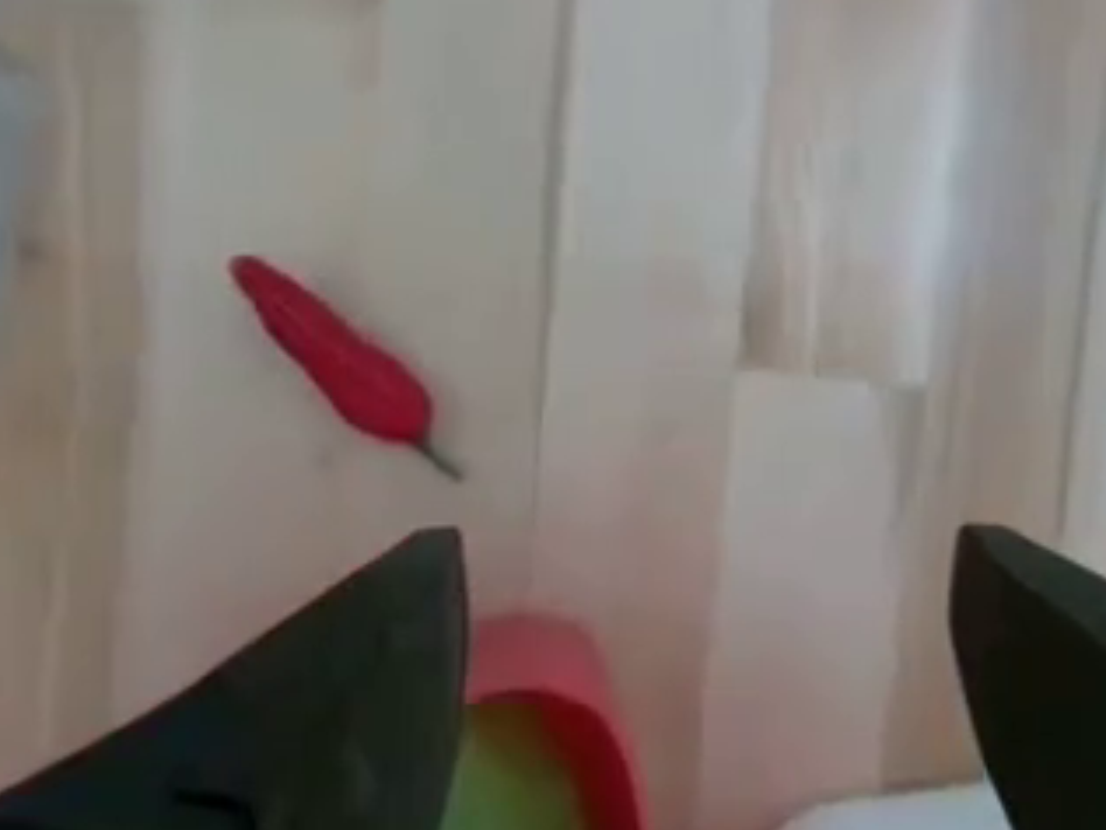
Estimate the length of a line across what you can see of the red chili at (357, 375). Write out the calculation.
True size ≈ 7.1 cm
Edges: (238, 255), (458, 476)
Size in the image = sqrt((458 - 238)^2 + (476 - 255)^2) = 312 px
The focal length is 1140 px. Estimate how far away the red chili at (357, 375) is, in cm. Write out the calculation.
Distance = focal length * true size / size in the image = 1140 * 7.1 / 312 = 25.9 cm
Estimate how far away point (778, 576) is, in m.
0.266
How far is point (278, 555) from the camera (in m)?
0.266
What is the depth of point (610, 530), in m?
0.265
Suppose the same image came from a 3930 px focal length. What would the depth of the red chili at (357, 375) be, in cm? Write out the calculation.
Distance = focal length * true size / size in the image = 3930 * 7.1 / 312 = 89.4 cm
